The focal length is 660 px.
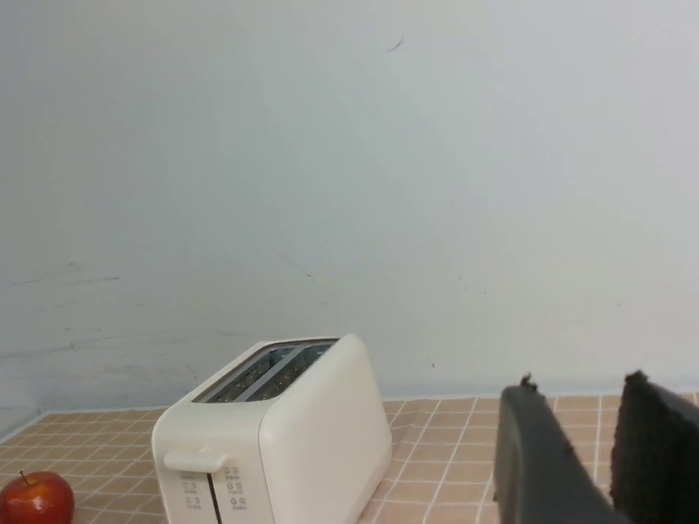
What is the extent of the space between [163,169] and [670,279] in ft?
2.140

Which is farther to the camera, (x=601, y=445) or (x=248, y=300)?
(x=248, y=300)

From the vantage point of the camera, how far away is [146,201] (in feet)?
3.067

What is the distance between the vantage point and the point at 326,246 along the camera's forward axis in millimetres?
871

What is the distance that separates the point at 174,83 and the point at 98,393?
536 mm

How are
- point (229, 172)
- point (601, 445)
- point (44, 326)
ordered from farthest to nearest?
1. point (44, 326)
2. point (229, 172)
3. point (601, 445)

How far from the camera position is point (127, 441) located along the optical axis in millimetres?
943

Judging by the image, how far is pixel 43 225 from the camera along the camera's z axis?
1004mm

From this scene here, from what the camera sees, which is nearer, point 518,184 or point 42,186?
point 518,184

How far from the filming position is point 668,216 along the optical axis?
0.737 meters

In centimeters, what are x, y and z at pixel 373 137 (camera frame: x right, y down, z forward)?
(2.9, -15.1, 81.0)

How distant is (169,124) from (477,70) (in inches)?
16.15

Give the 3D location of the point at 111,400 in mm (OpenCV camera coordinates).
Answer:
(-396, 231, 1079)

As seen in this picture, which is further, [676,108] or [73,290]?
[73,290]

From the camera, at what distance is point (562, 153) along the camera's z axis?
2.464ft

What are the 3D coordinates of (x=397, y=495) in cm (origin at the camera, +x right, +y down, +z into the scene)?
(5.0, 24.5, 69.2)

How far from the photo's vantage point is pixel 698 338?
76.6 centimetres

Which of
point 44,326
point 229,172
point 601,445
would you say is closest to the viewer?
point 601,445

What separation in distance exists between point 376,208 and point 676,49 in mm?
360

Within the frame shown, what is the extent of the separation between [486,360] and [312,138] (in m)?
0.361

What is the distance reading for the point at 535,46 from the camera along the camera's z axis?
0.729 metres

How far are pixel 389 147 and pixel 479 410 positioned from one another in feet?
1.146

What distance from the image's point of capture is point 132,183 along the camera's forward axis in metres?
0.933
